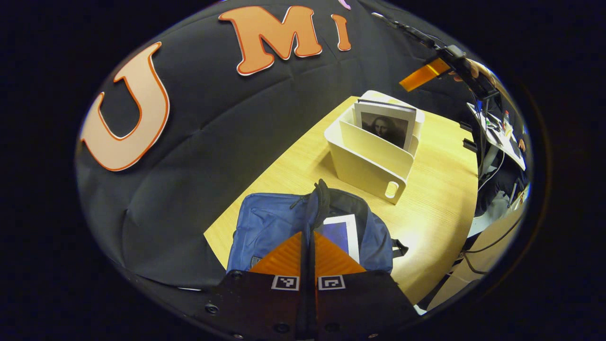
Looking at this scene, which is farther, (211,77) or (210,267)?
(210,267)

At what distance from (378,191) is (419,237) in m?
0.203

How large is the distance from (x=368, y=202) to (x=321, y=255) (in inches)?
14.29

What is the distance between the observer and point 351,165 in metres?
0.381

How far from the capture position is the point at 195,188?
37.2cm

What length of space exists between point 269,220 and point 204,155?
26.2 centimetres

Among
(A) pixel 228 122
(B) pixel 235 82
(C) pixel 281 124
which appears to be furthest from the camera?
(C) pixel 281 124

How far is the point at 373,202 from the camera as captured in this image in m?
0.406

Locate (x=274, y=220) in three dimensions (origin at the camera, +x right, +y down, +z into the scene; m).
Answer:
(-0.068, 0.129, 0.349)

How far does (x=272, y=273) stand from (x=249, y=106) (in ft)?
1.407

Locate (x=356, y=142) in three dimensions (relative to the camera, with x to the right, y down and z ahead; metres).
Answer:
(0.163, -0.107, 0.430)

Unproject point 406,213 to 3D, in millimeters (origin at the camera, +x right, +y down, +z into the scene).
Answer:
(300, 129, 348)

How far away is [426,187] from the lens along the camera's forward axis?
0.368 metres

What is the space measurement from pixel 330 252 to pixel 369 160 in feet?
0.896

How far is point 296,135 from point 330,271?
0.609 meters

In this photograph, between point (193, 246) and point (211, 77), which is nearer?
point (211, 77)

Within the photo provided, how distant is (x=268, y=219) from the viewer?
352 millimetres

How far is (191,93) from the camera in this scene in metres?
0.220

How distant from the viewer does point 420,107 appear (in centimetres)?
88.3

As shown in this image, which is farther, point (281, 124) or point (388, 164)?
point (281, 124)

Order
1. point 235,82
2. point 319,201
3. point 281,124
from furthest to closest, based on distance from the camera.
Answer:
point 281,124
point 235,82
point 319,201

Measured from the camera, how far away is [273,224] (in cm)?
34.5

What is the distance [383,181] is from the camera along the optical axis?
33.7 centimetres
